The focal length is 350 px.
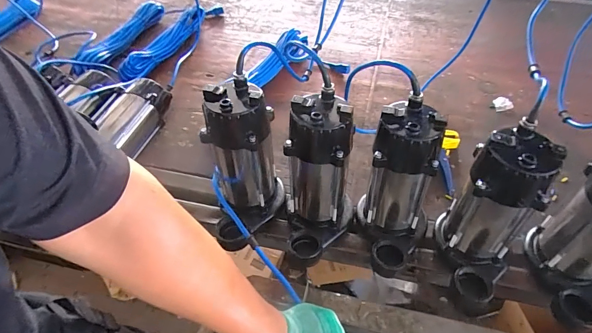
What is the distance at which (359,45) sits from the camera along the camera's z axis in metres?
0.973

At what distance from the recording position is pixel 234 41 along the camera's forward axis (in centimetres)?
100.9

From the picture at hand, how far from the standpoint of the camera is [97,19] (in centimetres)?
111.1

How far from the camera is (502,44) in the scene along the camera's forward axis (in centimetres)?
91.5

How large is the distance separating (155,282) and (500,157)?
40.1 centimetres

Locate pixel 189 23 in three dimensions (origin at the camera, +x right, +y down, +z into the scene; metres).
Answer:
(-0.302, -0.408, 1.019)

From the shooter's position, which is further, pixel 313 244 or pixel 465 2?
pixel 465 2

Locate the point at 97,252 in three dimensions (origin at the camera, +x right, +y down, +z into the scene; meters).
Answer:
(-0.160, 0.070, 0.294)

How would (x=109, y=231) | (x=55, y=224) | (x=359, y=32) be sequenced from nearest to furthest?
1. (x=55, y=224)
2. (x=109, y=231)
3. (x=359, y=32)

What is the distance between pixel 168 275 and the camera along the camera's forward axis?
0.308m

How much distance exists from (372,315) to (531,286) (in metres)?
0.259

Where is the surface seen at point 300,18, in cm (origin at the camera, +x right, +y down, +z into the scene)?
(1.8, -45.6, 107.6)

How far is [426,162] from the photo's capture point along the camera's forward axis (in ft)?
1.459

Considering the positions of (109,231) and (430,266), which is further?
(430,266)

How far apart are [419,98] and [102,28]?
3.409 ft

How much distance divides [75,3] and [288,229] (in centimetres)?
118.4

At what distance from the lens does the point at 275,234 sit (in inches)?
23.61

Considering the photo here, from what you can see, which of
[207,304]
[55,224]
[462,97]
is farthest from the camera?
[462,97]

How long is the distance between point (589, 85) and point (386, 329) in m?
0.852

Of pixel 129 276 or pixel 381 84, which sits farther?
pixel 381 84

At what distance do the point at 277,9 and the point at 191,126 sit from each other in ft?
1.825

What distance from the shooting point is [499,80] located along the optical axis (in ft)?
2.749

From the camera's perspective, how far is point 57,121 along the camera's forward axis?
0.821 feet
